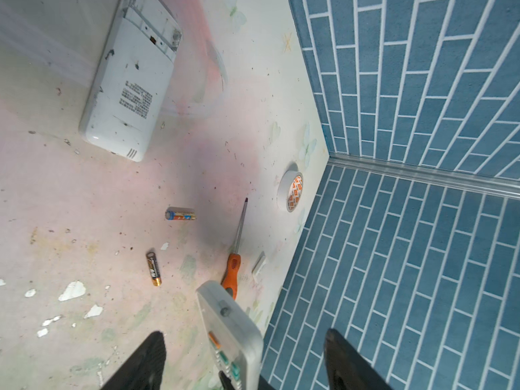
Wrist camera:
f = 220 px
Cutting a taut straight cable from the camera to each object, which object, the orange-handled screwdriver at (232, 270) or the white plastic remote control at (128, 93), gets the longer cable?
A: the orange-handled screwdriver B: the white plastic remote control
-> A
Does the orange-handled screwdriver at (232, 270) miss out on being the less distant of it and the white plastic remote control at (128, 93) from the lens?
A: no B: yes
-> B
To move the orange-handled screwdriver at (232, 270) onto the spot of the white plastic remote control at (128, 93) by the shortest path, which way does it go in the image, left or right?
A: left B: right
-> A
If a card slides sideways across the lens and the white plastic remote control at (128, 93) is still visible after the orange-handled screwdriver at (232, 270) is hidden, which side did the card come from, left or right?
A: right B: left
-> A
